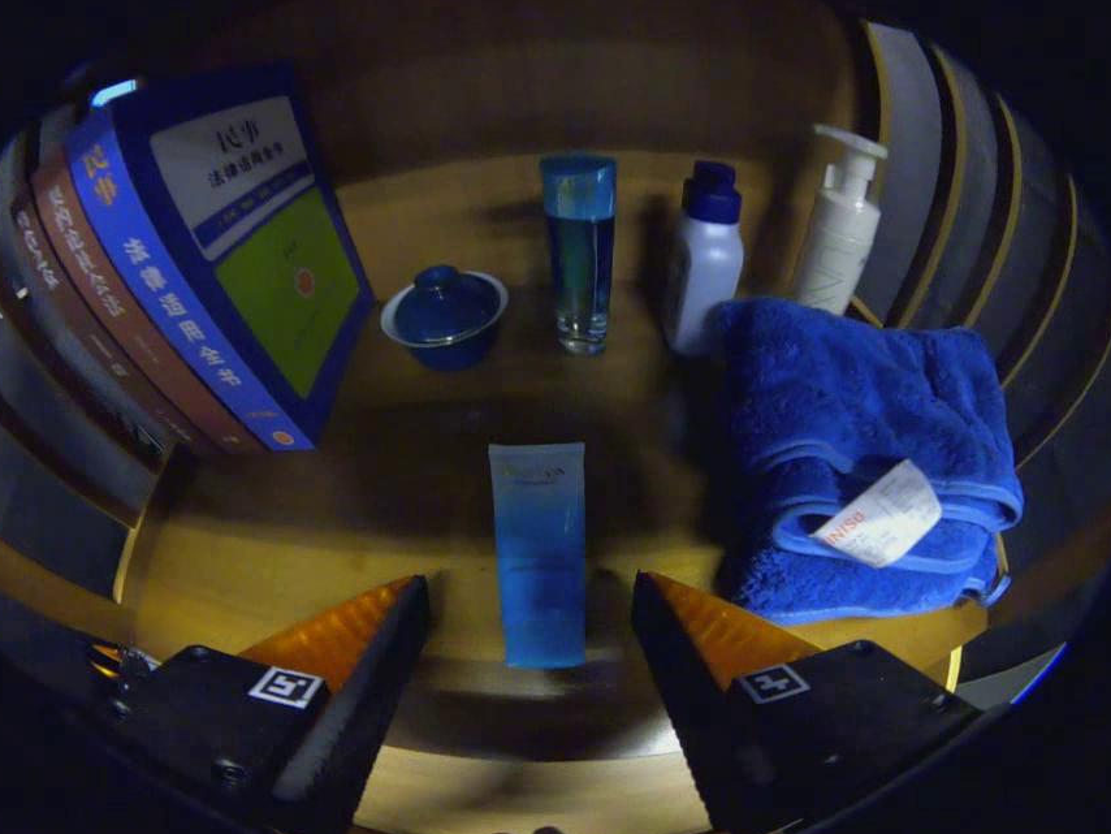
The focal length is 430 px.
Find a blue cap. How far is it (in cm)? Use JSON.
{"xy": [578, 176], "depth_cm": 15.5}
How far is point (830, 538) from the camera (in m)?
0.108
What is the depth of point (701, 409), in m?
0.227
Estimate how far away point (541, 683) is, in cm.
14.1
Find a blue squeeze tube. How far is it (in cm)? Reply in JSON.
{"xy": [531, 469], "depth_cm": 21.1}
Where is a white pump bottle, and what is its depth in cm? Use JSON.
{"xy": [843, 215], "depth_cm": 16.1}
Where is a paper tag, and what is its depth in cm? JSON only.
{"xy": [878, 530], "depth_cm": 9.8}
